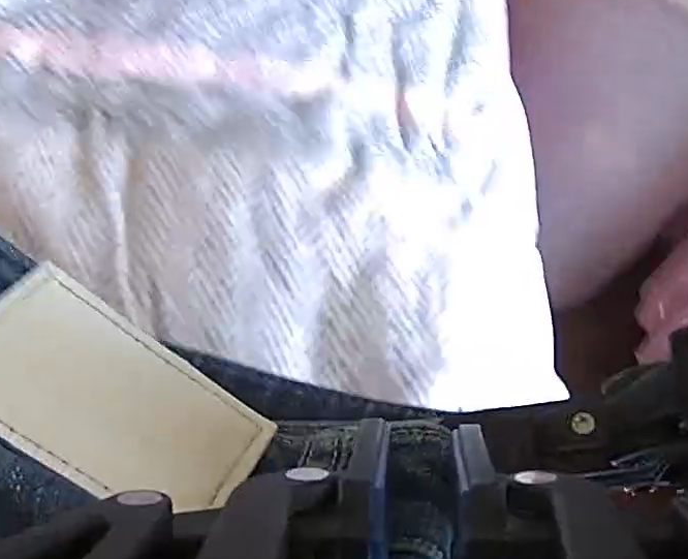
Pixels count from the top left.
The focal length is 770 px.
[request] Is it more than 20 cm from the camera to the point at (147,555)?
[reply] no
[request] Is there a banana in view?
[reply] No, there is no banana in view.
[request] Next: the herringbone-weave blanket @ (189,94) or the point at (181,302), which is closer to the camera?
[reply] the point at (181,302)
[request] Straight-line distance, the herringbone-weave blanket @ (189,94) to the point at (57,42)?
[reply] roughly 7.3 cm
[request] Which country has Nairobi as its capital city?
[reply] Kenya
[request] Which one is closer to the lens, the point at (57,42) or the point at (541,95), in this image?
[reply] the point at (57,42)
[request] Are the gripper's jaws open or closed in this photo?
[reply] Slightly open
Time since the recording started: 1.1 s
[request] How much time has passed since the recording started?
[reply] 1.1 s
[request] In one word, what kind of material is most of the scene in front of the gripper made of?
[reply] Fabric
